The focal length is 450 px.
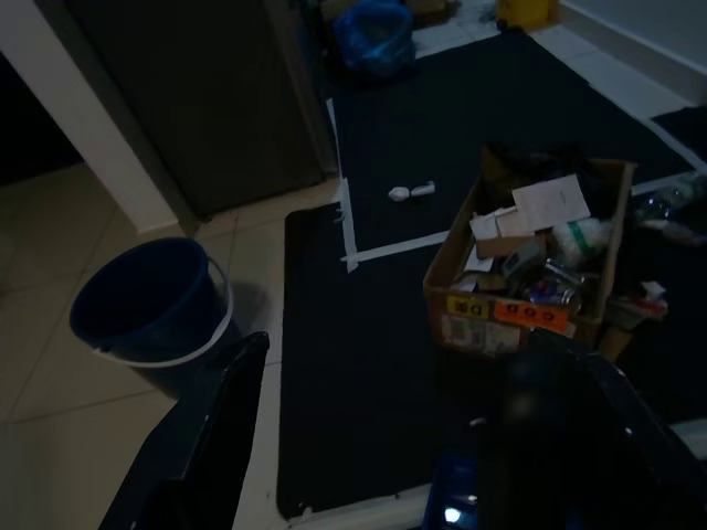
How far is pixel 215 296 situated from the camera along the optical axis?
3.177ft

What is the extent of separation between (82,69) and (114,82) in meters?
0.124

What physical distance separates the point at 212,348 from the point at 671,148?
1308 millimetres

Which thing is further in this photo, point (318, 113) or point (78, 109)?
point (318, 113)

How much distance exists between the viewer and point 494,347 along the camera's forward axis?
873 millimetres

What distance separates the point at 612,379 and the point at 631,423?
0.47 inches

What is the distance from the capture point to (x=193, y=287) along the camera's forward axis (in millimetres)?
887

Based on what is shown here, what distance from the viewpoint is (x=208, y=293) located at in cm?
93.7

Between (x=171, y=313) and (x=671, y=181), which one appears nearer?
(x=171, y=313)

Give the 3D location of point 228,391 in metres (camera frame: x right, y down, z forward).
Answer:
(-0.023, 0.023, 0.081)

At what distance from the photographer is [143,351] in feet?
2.796

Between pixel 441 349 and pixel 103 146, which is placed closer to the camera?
pixel 441 349

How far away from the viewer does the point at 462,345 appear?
0.915 metres

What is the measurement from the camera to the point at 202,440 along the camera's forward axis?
0.072m

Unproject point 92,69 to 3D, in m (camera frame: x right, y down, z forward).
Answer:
(-0.667, -0.492, 1.128)

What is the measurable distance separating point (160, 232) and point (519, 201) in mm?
1082

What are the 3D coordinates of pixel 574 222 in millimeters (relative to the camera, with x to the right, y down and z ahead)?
(447, -84, 910)

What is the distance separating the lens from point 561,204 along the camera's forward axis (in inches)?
36.72

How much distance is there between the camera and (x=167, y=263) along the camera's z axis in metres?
1.024

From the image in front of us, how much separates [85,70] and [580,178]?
1190 millimetres

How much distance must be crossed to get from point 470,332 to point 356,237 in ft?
1.650

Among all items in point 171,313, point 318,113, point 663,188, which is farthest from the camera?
point 318,113

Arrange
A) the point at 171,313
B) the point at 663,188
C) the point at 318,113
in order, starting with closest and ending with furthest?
the point at 171,313 → the point at 663,188 → the point at 318,113
